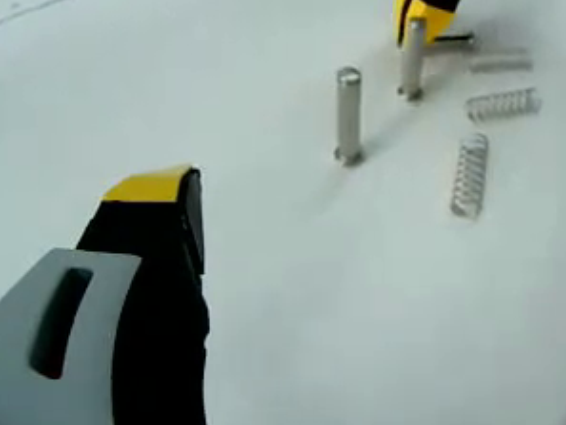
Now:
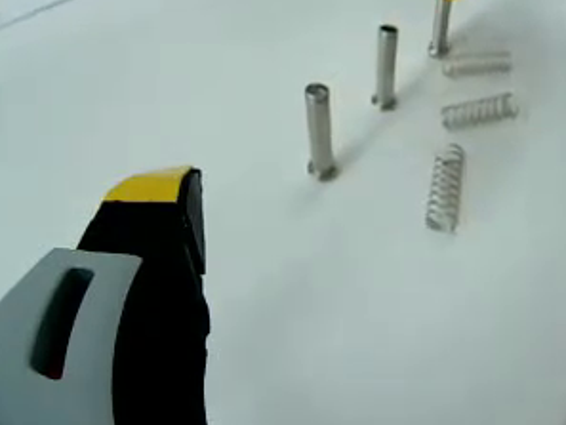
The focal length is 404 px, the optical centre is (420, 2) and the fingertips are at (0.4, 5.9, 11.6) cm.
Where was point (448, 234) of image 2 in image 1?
[470, 222]
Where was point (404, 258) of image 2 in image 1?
[423, 247]
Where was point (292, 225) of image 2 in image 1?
[314, 213]
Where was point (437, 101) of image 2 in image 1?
[461, 94]
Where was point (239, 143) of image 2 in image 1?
[257, 137]
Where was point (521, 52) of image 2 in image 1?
[541, 50]
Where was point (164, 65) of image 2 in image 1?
[185, 57]
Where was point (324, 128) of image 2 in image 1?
[354, 113]
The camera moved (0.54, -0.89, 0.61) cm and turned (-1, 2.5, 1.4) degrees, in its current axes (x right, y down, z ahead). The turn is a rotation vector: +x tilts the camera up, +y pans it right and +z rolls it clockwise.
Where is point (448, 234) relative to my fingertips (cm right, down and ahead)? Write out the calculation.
Match in image 1: (470, 222)
Lens distortion: too large to triangulate
Estimated depth ≈ 17.5 cm
Right of the camera ≈ 1.4 cm
Down from the camera ≈ 11.4 cm
From the fingertips = (right, down, depth) - fingertips = (1.4, 11.4, 17.5) - (0.4, 5.9, 11.6) = (1.0, 5.5, 5.9) cm
Between the fingers? no
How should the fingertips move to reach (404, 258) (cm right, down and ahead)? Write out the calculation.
Match in image 1: (423, 247)
Lens distortion: too large to triangulate
Estimated depth ≈ 16.0 cm
Right of the camera ≈ -0.7 cm
Down from the camera ≈ 11.9 cm
From the fingertips = (right, down, depth) - fingertips = (-0.7, 11.9, 16.0) - (0.4, 5.9, 11.6) = (-1.1, 6.0, 4.4) cm
Between the fingers? no
